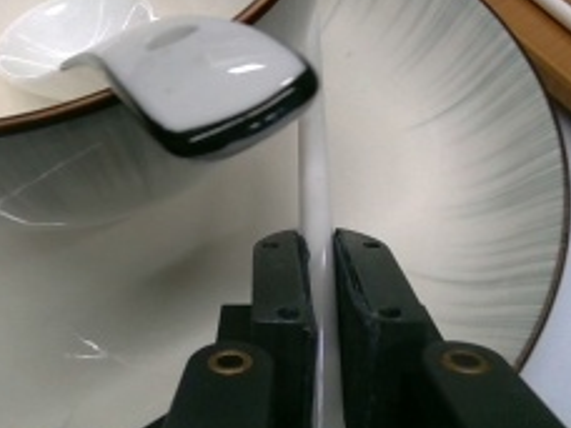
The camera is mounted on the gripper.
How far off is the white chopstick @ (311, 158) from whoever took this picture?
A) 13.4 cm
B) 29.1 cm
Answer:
A)
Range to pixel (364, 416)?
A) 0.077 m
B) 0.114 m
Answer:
A)
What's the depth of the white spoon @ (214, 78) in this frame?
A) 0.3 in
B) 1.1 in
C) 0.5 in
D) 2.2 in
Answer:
D)
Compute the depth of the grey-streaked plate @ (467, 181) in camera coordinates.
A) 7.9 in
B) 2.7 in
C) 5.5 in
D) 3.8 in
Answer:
C)
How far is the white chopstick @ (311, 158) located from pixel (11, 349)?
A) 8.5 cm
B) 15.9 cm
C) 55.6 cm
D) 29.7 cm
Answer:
A)
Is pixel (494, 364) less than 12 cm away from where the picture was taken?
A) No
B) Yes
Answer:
B)
